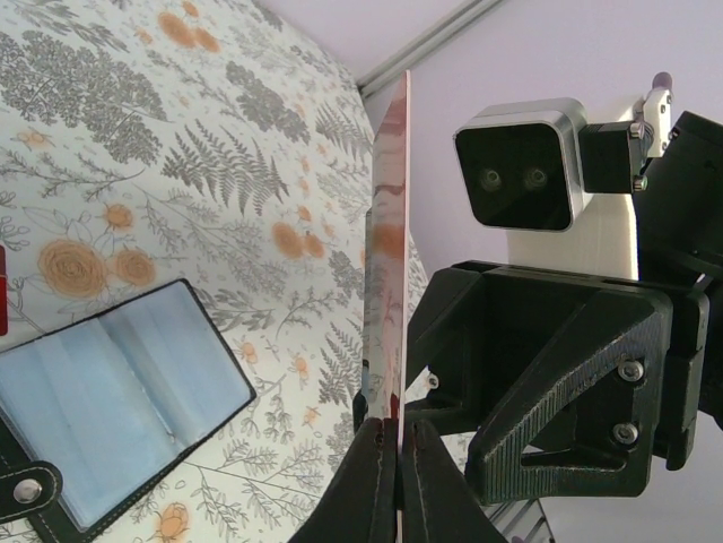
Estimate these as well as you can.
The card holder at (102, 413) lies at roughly 275 mm from the camera.
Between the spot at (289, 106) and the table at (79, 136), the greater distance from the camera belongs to the spot at (289, 106).
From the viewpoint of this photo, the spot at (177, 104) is 451 mm away.
